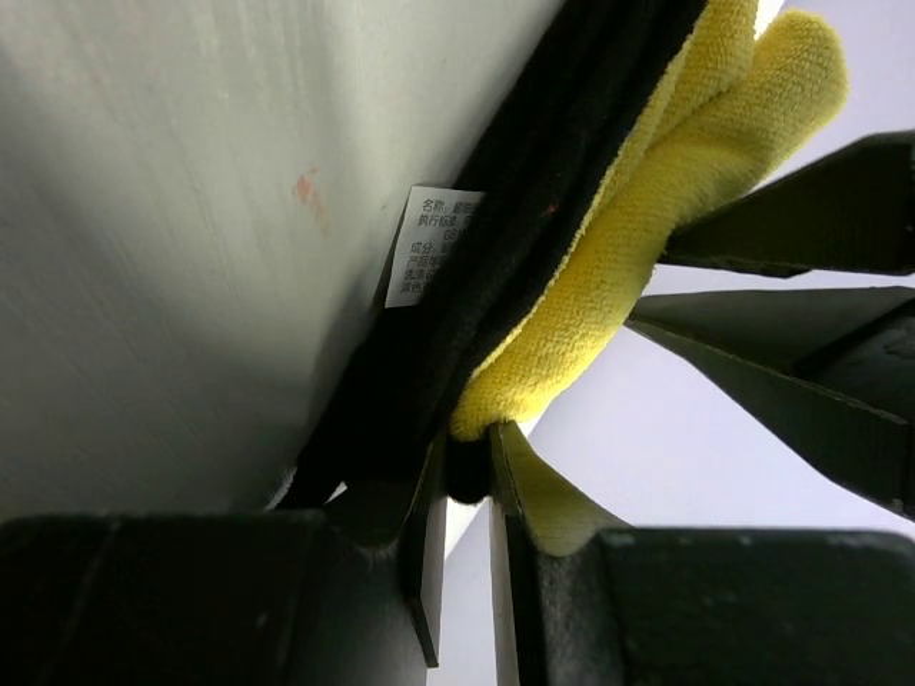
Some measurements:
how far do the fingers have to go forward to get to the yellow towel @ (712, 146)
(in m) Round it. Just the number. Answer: 0.04
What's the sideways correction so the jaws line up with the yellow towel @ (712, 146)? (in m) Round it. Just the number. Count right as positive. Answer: +0.06
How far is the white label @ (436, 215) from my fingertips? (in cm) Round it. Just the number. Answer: 7
